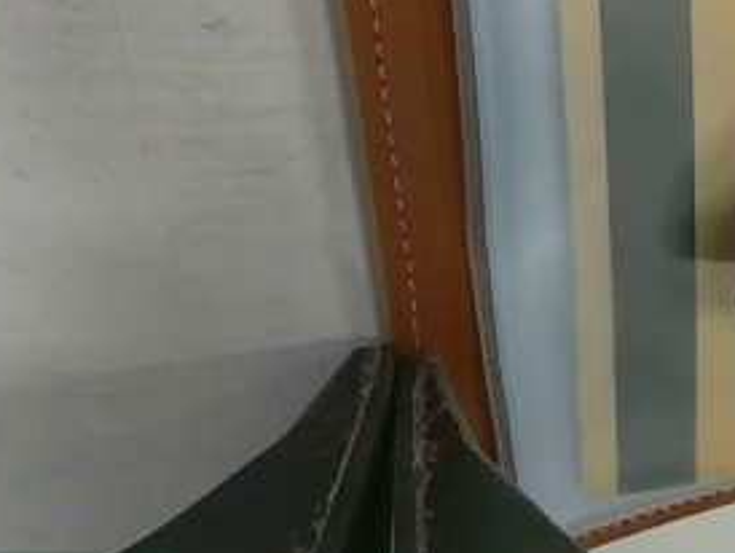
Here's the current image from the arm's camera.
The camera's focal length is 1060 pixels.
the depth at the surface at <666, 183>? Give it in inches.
5.8in
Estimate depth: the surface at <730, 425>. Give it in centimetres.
16.0cm
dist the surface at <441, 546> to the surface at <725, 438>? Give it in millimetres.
93mm
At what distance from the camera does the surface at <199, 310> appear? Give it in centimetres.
14.2cm
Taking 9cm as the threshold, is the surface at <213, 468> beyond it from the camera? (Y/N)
Y
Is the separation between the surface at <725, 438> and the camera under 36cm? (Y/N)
Y
